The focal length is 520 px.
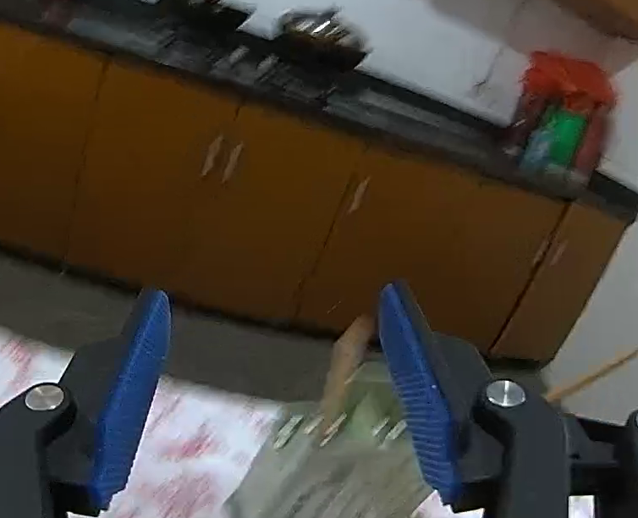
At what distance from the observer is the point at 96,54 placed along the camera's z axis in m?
1.21

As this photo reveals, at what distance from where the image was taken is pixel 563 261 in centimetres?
182.4

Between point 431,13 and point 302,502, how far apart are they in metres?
1.96

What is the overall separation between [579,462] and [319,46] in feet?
5.14

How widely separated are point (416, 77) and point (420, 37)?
0.16 meters

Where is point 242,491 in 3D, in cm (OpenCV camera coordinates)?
(-5.1, 17.0, 34.9)

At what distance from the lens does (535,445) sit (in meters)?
0.07

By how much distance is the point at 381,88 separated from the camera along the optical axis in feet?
6.40

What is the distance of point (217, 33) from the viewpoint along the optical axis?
1456 mm

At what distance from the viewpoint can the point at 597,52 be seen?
206.9 centimetres

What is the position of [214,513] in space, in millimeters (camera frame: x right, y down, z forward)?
(-75, 200, 366)

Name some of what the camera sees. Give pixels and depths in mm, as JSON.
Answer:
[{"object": "pale green perforated utensil basket", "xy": [327, 485], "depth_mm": 308}]

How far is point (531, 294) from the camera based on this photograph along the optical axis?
186.4 cm

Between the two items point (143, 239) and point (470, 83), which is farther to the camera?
point (470, 83)

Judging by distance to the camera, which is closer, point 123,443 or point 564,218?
point 123,443

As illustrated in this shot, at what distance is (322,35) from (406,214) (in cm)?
60.7

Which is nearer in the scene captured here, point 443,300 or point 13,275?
point 13,275

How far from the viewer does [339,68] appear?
1.59 meters
